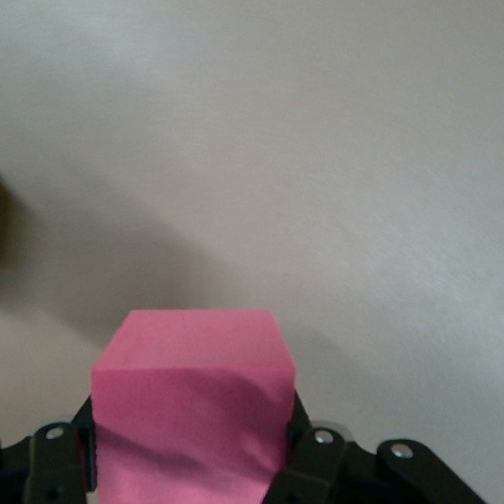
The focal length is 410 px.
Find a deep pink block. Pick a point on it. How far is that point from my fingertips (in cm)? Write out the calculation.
Where the fingertips would meet: pixel (198, 409), depth ≈ 16.4 cm
Deep pink block: pixel (193, 386), depth ≈ 11.6 cm
Ahead = object depth − fingertip depth = 11.6 − 16.4 = -4.8 cm
Right of the fingertips ≈ 0.2 cm
Down from the fingertips ≈ -2.5 cm
Total distance = √(ahead² + right² + down²) = √((-4.8)² + 0.2² + (-2.5)²) = 5.4 cm
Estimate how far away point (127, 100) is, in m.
0.224
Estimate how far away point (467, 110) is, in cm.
21.8
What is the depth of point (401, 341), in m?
0.243
